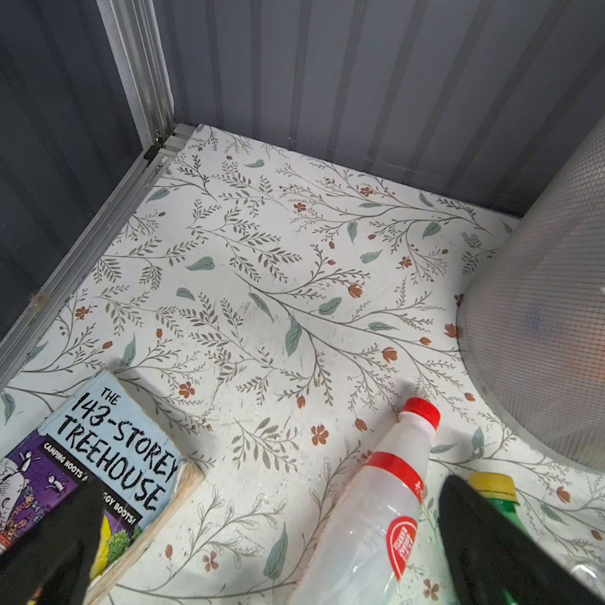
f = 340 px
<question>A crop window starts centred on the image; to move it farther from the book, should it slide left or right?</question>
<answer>Right</answer>
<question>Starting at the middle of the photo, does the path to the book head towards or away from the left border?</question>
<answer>Towards</answer>
